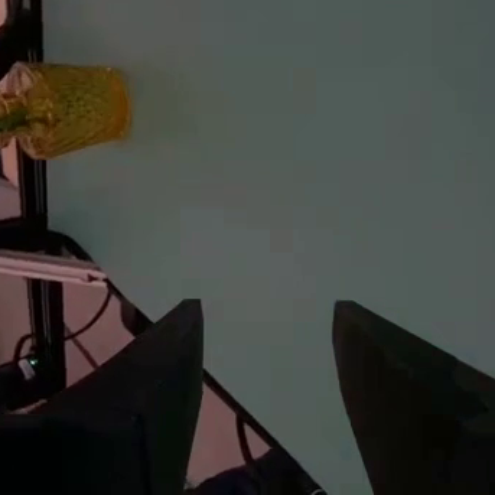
Before approaching the yellow vase, the arm must first move 132 mm to the left and 24 mm up.
The picture puts the yellow vase at a depth of 334 mm.
